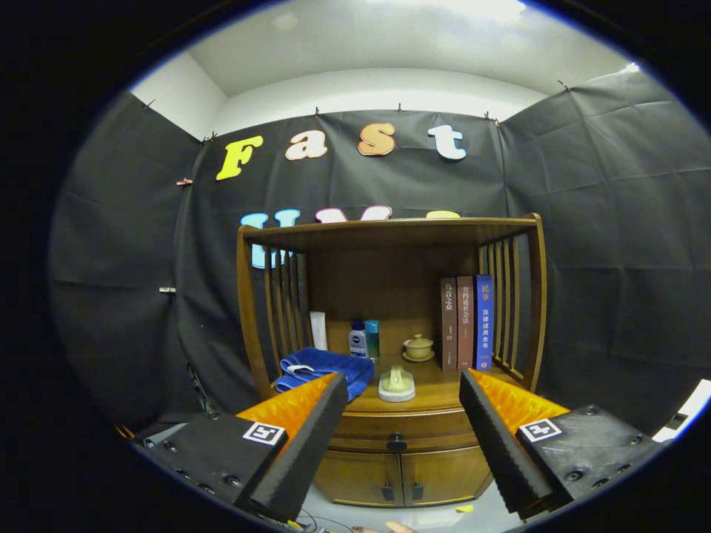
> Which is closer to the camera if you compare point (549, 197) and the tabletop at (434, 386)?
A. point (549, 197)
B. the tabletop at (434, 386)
B
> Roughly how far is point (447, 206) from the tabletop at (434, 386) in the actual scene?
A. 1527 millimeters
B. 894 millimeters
B
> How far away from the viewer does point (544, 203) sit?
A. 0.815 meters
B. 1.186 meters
A
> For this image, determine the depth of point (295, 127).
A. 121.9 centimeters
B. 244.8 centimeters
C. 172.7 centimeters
A
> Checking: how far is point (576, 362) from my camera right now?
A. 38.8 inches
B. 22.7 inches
B
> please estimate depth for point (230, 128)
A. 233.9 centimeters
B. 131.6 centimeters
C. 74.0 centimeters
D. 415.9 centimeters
B
